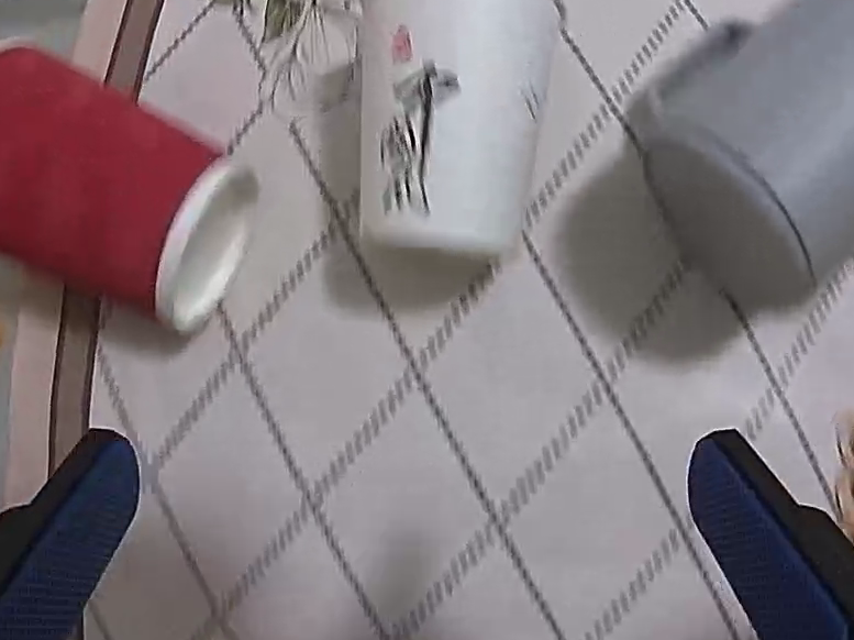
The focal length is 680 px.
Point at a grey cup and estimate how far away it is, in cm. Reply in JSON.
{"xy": [786, 133], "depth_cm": 16.6}
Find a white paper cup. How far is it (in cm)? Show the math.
Location: (456, 39)
Edges: (360, 94), (538, 116)
Apparent size = √((538 - 360)² + (116 - 94)²) = 179 px
Physical size ≈ 5.6 cm
Distance = focal length · physical size / apparent size = 680 · 5.6 / 179 = 21.3 cm
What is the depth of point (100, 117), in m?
0.208
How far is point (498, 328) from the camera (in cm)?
24.0
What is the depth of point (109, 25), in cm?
29.2
